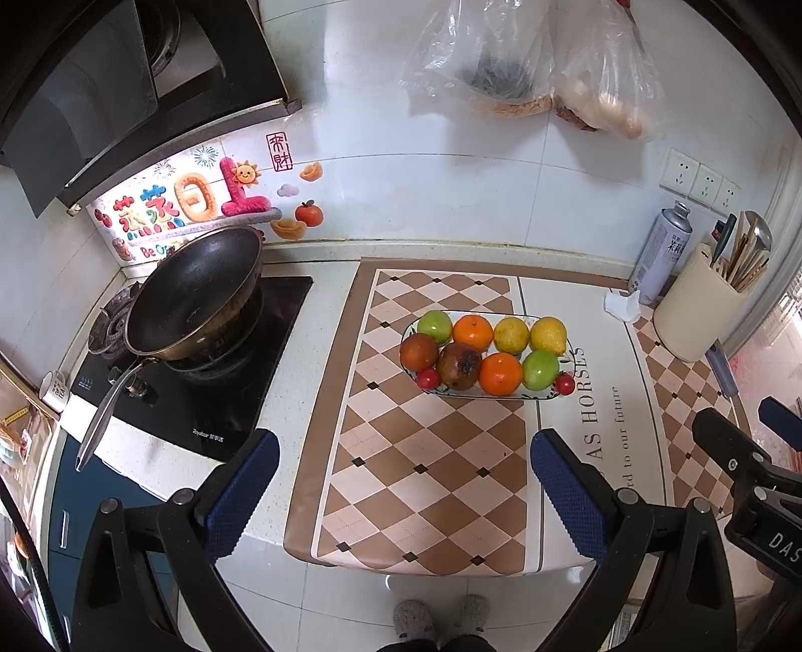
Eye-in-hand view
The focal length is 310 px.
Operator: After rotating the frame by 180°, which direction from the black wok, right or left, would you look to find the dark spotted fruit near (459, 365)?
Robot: left
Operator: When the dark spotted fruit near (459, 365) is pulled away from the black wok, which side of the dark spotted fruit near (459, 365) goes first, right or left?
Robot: right
